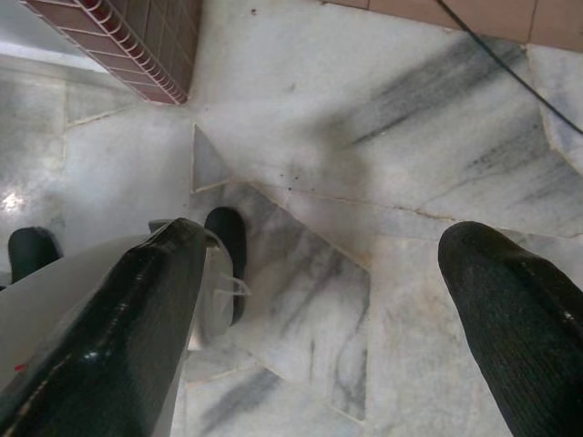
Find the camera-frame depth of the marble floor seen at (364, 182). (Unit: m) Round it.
Roughly 0.63 m.

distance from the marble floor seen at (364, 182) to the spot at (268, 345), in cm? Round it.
Roughly 32 cm.

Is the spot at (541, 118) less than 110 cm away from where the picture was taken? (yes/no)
Yes.

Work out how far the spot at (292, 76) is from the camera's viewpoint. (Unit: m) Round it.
Roughly 0.61 m.

